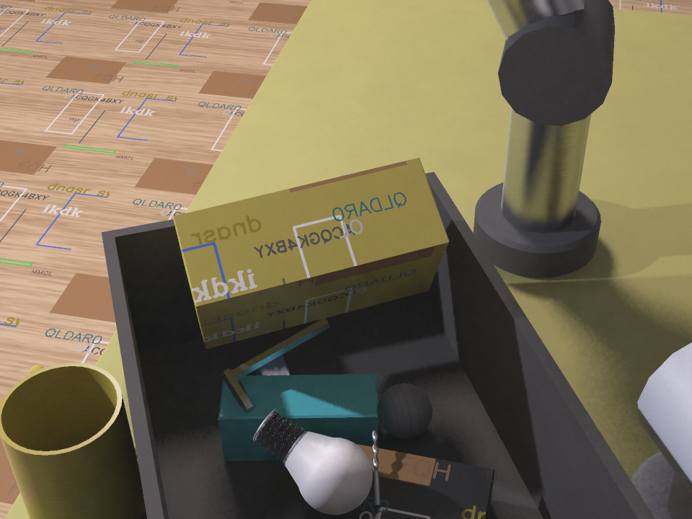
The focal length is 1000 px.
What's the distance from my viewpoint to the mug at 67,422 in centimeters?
68.4 cm

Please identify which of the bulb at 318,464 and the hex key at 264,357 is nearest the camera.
the bulb

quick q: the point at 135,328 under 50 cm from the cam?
no

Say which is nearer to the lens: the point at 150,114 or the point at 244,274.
the point at 244,274

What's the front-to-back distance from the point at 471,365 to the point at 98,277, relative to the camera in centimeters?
110.8 cm

